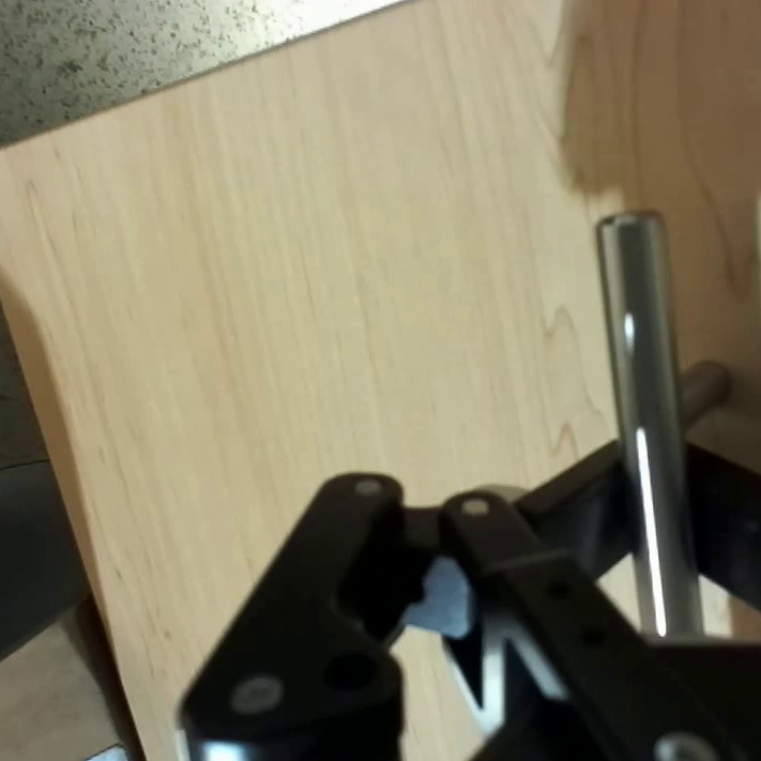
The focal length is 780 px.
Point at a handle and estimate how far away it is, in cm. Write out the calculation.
Position in the image: (642, 353)
Opposite edges: (619, 428), (683, 422)
Size in the image = √((683 - 619)² + (428 - 422)²) = 64 px
Actual size ≈ 1.1 cm
Distance from the camera = focal length · actual size / size in the image = 780 · 1.1 / 64 = 13.4 cm
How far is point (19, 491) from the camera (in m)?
0.678
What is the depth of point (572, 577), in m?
0.100
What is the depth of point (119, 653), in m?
0.415
